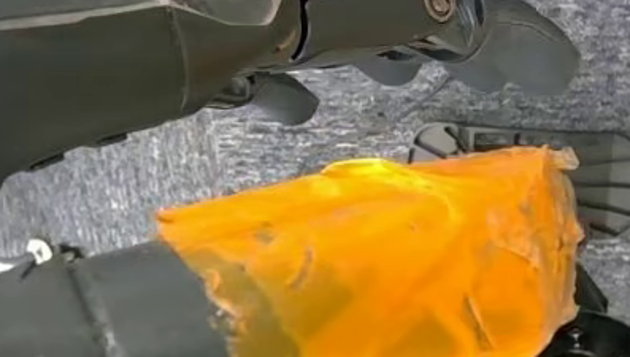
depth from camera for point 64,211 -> approximately 985 millimeters
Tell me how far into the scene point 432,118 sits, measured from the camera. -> approximately 685 millimeters
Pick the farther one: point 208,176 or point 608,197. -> point 208,176
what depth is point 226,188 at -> approximately 834 millimeters
